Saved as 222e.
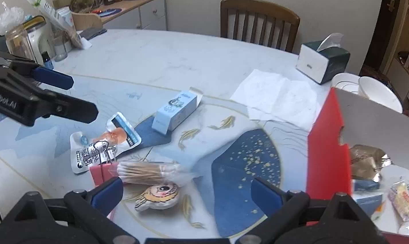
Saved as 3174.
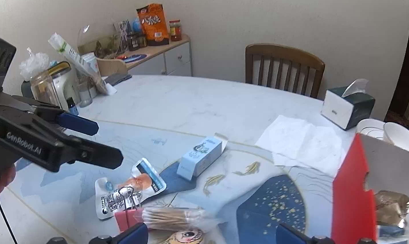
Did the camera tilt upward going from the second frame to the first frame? No.
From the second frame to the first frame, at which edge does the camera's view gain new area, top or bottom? Bottom.
